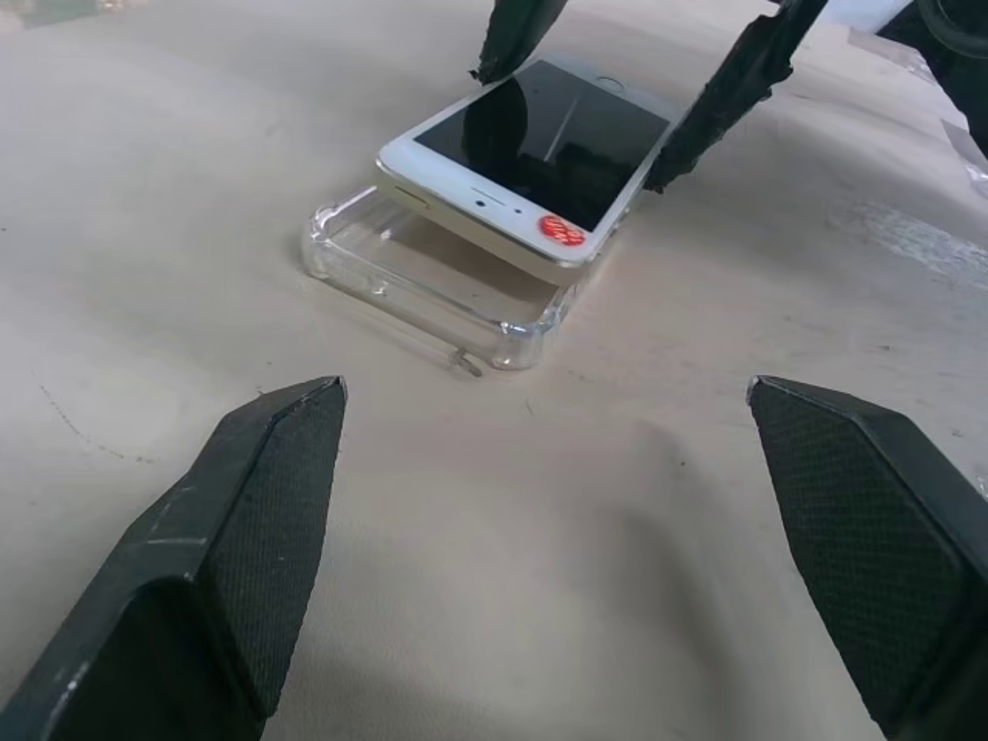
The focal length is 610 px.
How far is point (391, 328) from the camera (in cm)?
12.7
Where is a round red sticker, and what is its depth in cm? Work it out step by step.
Pixel: (553, 227)
Edge pixels: (540, 219), (581, 244)
Size in pixels = sqrt((581 - 540)^2 + (244 - 219)^2) = 48 px
Real size ≈ 1.1 cm
Distance from the camera = focal length * real size / size in pixels = 610 * 1.1 / 48 = 14.0 cm
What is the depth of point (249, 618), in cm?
6.2
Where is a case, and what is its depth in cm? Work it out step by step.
Pixel: (382, 253)
Edge pixels: (303, 252), (566, 314)
Size in pixels = sqrt((566 - 303)^2 + (314 - 252)^2) = 270 px
Real size ≈ 6.0 cm
Distance from the camera = focal length * real size / size in pixels = 610 * 6.0 / 270 = 13.6 cm
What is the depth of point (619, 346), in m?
0.139
